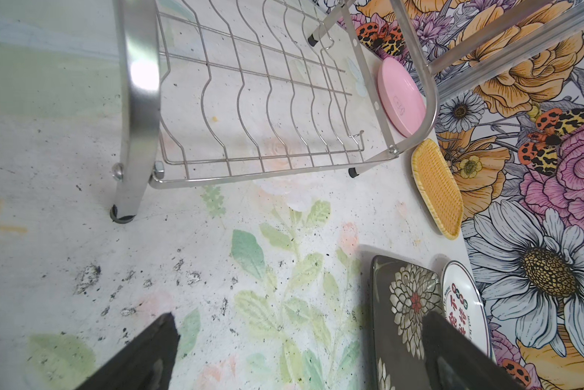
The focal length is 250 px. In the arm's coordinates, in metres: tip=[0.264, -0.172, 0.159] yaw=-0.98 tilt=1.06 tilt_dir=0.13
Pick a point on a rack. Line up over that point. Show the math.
Rack: pixel (261, 112)
Going straight down, the gripper lands at: (181, 320)
Gap right in the picture ~ 0.053 m
Gap up in the picture ~ 0.216 m
Picture right, in the arm's axes = (cos(yaw), sin(yaw)) = (cos(-0.98), sin(-0.98)) = (0.557, -0.830)
Picture up, in the arm's axes = (-sin(yaw), cos(yaw)) = (0.830, 0.557)
Move = gap right * picture right + gap up * picture up = 0.053 * (0.557, -0.830) + 0.216 * (0.830, 0.557) = (0.209, 0.076) m
Goal = tip + move = (0.264, -0.172) + (0.209, 0.076) = (0.473, -0.096) m
Length of the move = sqrt(0.209**2 + 0.076**2) = 0.222 m
Lined up before the move (within 0.02 m)? 0.222 >= 0.02, so no
